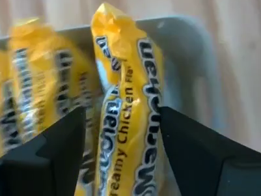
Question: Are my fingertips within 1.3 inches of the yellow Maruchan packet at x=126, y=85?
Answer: yes

